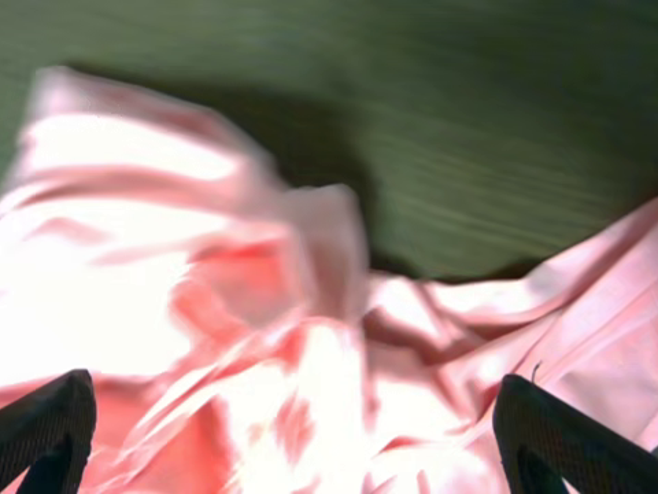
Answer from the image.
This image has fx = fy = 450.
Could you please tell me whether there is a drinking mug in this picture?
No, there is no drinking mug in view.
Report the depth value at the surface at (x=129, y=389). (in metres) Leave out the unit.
0.182
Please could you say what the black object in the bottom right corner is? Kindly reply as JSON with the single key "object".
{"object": "gripper finger"}
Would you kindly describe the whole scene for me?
A crumpled pink piece of fabric lies across a dark greenish surface, with bright light washing out much of its left side. Two black gripper fingers reach in from the lower left and lower right corners. The view is close up and somewhat blurry.
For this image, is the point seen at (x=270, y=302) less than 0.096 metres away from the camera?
No.
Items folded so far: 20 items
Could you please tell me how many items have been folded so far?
So far, 20 items have been folded.
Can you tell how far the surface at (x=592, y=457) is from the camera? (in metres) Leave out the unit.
0.068
